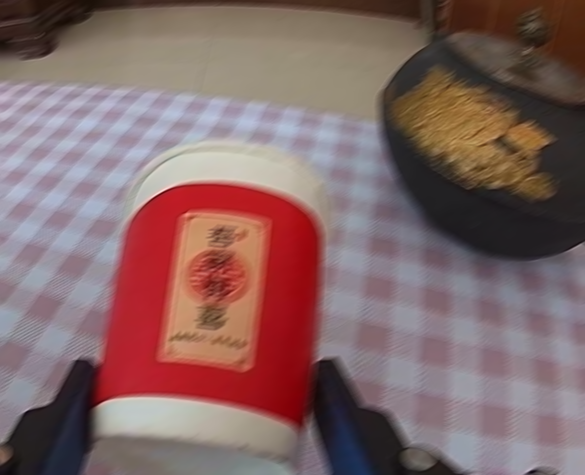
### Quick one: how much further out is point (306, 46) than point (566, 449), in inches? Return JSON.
{"result_in": 63.8}

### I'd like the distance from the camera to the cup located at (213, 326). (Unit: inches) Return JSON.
{"result_in": 3.7}

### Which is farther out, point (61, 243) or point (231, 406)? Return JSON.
{"result": "point (61, 243)"}

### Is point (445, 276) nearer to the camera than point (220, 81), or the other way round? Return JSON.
{"result": "point (445, 276)"}

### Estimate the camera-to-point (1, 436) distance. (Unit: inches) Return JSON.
{"result_in": 5.2}

